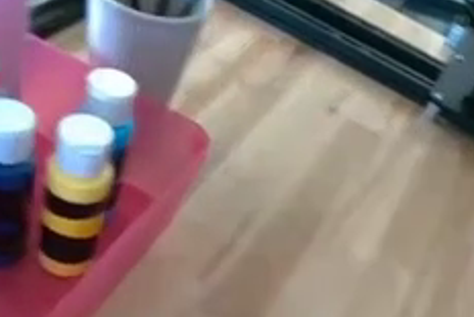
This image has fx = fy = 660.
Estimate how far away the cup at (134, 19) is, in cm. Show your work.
Actual span ≈ 7.3 cm
Edge pixels: (87, 0), (193, 44)
Span in pixels = √((193 − 87)² + (44 − 0)²) = 115 px
Depth = focal length × actual span ÷ span in pixels = 660 × 7.3 ÷ 115 = 41.9 cm
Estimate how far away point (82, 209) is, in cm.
35.5
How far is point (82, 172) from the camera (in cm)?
34.1
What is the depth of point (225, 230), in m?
0.466
